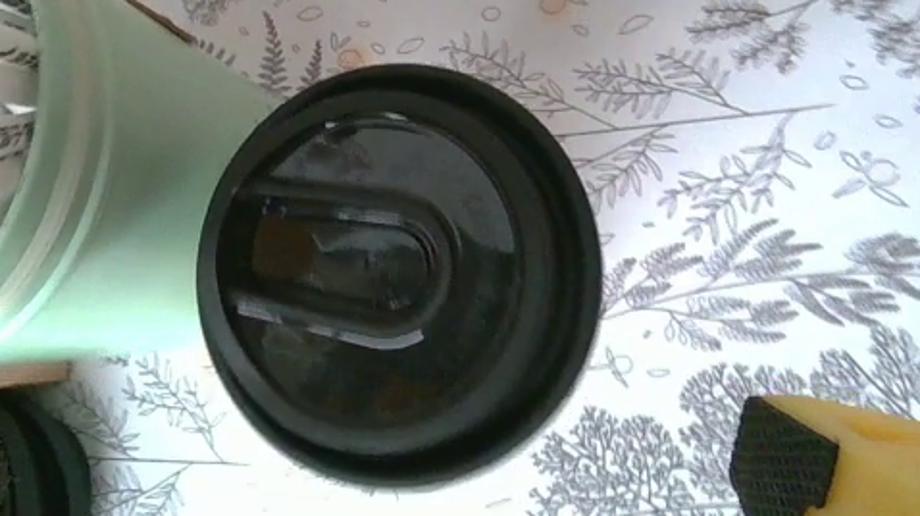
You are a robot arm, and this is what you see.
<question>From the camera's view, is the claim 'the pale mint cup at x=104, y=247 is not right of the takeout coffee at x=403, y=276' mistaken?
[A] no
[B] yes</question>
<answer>[A] no</answer>
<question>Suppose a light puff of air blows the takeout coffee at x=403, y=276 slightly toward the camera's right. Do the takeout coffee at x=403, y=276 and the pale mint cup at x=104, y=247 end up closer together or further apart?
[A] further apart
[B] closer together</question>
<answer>[A] further apart</answer>
